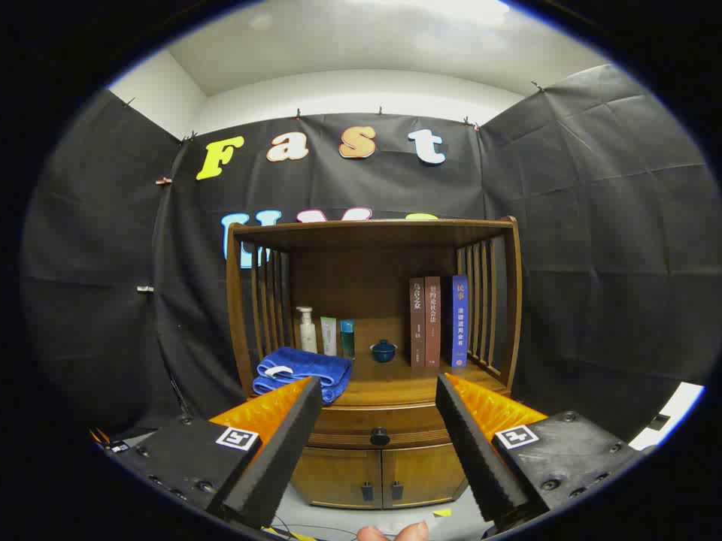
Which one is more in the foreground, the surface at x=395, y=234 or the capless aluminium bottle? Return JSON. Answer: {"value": null}
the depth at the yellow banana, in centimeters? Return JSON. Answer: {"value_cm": null}
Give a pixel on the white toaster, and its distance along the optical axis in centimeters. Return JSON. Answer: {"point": null, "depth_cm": null}
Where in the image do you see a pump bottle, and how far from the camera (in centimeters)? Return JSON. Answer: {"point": [307, 330], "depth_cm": 64.9}
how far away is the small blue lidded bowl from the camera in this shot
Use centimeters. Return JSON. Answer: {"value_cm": 63.0}
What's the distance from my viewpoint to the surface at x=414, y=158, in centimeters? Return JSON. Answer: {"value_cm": 117.3}
